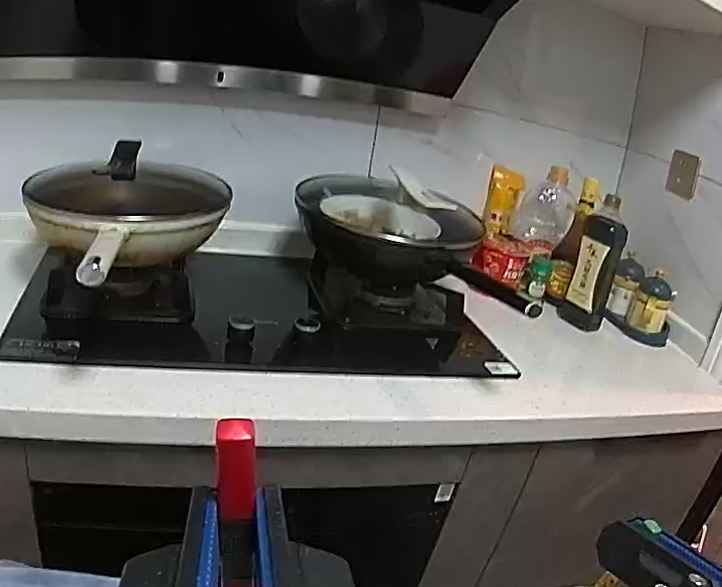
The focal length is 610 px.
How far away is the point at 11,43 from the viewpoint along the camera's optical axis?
0.864m

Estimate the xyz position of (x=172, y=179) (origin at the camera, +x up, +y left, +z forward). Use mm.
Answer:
(177, 281, 889)

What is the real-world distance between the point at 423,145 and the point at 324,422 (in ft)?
2.406

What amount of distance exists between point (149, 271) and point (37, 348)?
0.245m

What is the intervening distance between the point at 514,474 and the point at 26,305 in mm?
782

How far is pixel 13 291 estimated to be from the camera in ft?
2.840

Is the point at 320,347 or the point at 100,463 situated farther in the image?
the point at 320,347

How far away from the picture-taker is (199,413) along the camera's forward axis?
0.680m

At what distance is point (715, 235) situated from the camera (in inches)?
44.60

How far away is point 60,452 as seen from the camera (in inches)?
25.63

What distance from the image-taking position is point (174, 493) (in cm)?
72.3

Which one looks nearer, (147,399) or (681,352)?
(147,399)

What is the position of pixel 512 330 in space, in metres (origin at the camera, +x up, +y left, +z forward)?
(-0.064, -0.281, 1.103)

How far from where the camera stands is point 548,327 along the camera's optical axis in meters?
1.161

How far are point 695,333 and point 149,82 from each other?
3.909 ft

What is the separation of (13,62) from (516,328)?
1.029 meters

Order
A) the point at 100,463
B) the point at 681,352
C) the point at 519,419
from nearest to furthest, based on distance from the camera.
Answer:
the point at 100,463 < the point at 519,419 < the point at 681,352

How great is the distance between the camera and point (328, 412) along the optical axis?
0.744m

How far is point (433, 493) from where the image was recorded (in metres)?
0.857

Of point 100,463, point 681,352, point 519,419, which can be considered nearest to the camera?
point 100,463

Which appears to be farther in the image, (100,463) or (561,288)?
(561,288)

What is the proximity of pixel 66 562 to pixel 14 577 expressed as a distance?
31.5cm

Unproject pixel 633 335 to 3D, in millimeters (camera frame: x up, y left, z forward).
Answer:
(-78, -588, 1216)
